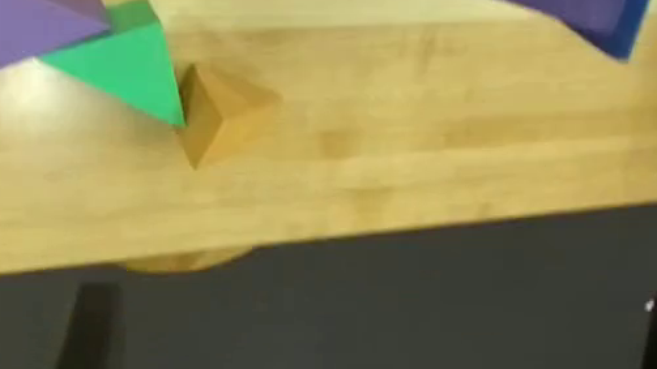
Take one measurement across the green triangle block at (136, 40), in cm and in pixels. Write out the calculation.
Physical size ≈ 5.2 cm
Opposite edges: (110, 94), (152, 10)
Size in the image = √((152 − 110)² + (94 − 10)²) = 94 px
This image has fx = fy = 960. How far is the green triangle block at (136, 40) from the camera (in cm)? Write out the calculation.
Depth = focal length × physical size ÷ size in the image = 960 × 5.2 ÷ 94 = 53.1 cm
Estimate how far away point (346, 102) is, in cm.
63.9
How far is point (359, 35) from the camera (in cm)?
61.1
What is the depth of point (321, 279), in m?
1.983
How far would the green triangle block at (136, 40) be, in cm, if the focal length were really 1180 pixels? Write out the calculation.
Depth = focal length × physical size ÷ size in the image = 1180 × 5.2 ÷ 94 = 65.3 cm
